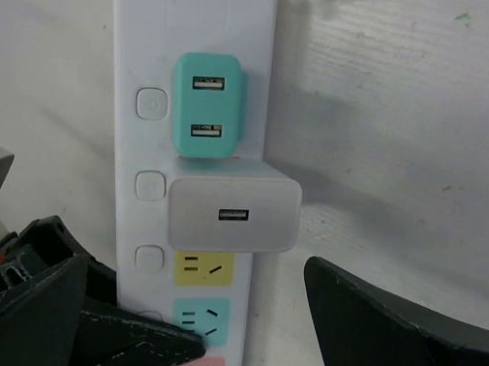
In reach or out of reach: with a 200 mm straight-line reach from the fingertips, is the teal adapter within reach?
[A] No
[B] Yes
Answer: [B]
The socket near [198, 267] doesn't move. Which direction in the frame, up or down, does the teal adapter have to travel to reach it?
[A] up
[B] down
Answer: [B]
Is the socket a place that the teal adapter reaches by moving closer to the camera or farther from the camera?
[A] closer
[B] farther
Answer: [B]
